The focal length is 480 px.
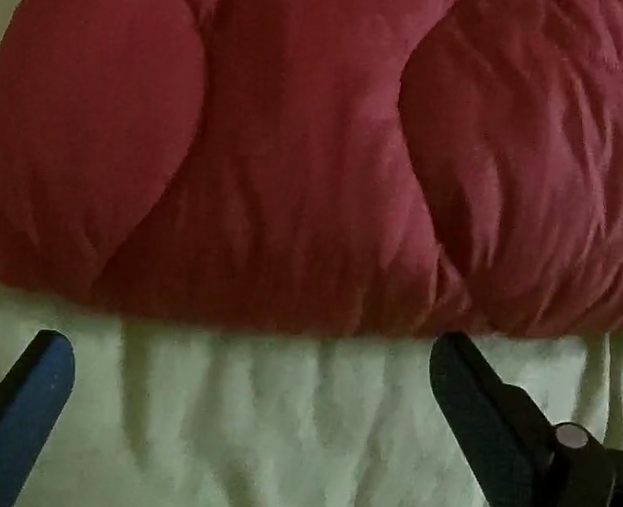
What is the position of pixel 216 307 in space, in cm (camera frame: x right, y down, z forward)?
(-2.9, 1.7, 14.3)

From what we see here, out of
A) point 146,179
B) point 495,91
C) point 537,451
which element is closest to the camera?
point 537,451

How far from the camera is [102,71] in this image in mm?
126

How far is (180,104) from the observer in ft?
0.42

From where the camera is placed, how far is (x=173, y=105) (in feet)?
0.42

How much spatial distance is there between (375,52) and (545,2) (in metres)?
0.10

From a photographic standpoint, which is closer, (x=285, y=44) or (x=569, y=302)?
(x=285, y=44)

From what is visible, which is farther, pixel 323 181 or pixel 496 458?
pixel 323 181

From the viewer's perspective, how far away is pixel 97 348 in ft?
0.57

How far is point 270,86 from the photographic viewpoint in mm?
132

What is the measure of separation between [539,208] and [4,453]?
152 millimetres

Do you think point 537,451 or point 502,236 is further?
point 502,236

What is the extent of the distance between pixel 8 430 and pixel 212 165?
8.4cm

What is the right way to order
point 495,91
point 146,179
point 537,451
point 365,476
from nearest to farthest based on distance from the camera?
point 537,451, point 146,179, point 495,91, point 365,476

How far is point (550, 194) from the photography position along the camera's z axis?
0.14 metres

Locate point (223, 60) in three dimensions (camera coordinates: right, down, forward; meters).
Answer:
(-0.026, -0.058, 0.134)

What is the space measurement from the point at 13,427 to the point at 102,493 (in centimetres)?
10.4

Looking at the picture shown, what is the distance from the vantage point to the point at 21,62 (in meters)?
0.12

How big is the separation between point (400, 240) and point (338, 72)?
53 millimetres

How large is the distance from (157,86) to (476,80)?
0.335 feet

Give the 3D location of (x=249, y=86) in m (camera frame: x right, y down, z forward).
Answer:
(-0.017, -0.048, 0.131)

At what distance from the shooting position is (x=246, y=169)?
0.414 feet

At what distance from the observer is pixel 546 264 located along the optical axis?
0.468ft
